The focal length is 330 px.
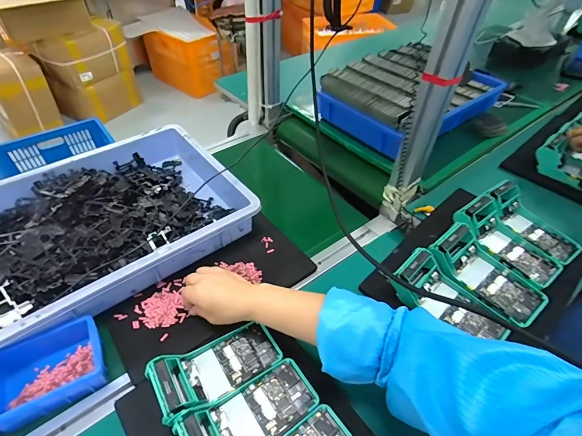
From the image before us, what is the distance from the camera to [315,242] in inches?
42.94

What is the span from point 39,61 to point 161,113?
77.4cm

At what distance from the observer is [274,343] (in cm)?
47.5

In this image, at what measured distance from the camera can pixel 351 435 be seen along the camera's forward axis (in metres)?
0.396

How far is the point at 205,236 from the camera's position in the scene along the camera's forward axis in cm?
55.1

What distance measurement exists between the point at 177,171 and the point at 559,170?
31.62 inches

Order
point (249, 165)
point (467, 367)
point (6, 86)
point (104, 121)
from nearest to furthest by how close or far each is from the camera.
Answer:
1. point (467, 367)
2. point (249, 165)
3. point (6, 86)
4. point (104, 121)

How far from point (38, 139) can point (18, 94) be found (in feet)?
1.982

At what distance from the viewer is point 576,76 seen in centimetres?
86.0

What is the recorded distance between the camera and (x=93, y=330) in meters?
0.452

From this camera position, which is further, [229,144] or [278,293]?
[229,144]

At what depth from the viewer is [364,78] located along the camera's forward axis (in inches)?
30.95

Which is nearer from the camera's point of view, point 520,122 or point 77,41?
point 520,122

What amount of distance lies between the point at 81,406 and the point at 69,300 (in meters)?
0.147

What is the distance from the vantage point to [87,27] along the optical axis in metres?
1.903

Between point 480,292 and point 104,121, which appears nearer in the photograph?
point 480,292

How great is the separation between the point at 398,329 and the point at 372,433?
5.82 inches

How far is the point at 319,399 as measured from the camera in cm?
42.4

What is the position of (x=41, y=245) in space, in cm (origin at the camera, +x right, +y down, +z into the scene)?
(-40.6, 4.4, 51.1)

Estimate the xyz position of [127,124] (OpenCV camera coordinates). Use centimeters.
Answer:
(-116.5, -66.6, 230.3)

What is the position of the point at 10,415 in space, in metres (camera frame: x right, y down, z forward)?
(-0.352, 0.248, 0.386)

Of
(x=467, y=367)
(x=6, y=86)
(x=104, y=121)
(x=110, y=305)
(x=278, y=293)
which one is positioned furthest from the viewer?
(x=104, y=121)

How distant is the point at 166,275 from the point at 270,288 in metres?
0.205
